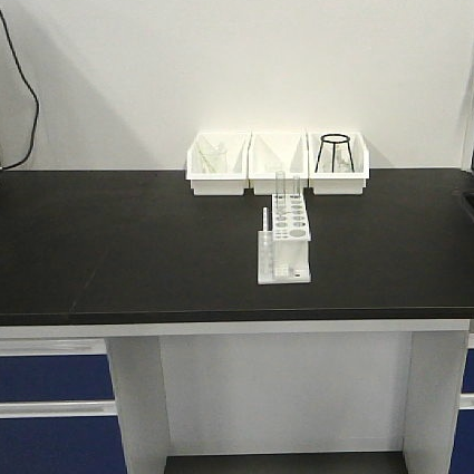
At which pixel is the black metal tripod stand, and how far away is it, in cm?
(329, 138), 157.3 cm
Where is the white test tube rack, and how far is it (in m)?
(283, 251), 1.053 m
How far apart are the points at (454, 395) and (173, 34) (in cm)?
114.6
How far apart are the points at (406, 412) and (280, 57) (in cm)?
104.8
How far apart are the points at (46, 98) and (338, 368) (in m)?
1.117
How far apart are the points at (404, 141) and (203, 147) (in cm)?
57.9
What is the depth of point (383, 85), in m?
1.535
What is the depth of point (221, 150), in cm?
156.6
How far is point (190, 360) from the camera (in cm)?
145.3
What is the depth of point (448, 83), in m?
1.544
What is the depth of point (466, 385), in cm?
107.9
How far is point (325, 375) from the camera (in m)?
1.488
